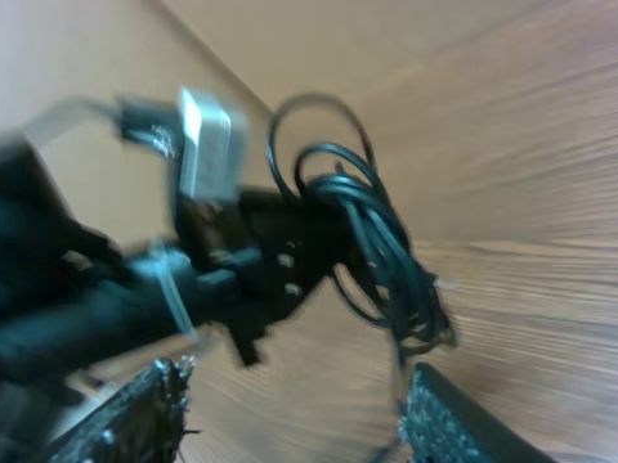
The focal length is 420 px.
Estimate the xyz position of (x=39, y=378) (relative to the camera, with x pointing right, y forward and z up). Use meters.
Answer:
(-0.127, 0.193, -0.069)

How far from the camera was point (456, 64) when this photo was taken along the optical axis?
635 millimetres

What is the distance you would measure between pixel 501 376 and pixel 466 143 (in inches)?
11.54

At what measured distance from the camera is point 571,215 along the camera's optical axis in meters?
0.37

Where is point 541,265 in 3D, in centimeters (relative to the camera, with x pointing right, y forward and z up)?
(20.2, 36.5, -2.9)

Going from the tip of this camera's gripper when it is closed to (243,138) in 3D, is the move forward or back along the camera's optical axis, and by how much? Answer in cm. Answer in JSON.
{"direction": "forward", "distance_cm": 8.3}

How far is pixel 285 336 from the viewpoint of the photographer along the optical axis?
1.878ft

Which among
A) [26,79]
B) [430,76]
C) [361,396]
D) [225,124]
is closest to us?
[225,124]

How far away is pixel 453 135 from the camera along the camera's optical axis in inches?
21.52

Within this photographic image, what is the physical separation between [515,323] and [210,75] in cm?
92.7

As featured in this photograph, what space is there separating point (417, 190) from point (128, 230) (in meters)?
0.65

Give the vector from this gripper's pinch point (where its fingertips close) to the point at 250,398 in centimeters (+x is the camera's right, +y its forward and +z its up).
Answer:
(-7.6, 45.6, -18.6)

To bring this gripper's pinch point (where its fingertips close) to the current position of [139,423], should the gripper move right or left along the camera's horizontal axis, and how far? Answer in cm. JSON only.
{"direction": "left", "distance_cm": 2.6}

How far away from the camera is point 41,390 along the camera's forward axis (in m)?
0.20

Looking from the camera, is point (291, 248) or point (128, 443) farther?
point (291, 248)

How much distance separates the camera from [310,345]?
0.52m

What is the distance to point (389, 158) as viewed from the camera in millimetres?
625

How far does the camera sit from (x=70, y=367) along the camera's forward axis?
0.643 feet

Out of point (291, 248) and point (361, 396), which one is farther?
point (361, 396)

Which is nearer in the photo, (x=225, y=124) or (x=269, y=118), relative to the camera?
(x=225, y=124)

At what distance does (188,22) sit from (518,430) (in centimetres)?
93.7

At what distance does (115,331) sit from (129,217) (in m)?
0.77

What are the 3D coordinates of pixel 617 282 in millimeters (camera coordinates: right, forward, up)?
(231, 315, -38)

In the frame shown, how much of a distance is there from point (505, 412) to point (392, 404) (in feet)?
0.35

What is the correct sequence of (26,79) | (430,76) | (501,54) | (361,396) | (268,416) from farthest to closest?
(26,79)
(430,76)
(501,54)
(268,416)
(361,396)

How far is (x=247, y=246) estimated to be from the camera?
0.20m

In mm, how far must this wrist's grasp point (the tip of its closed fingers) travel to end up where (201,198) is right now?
111
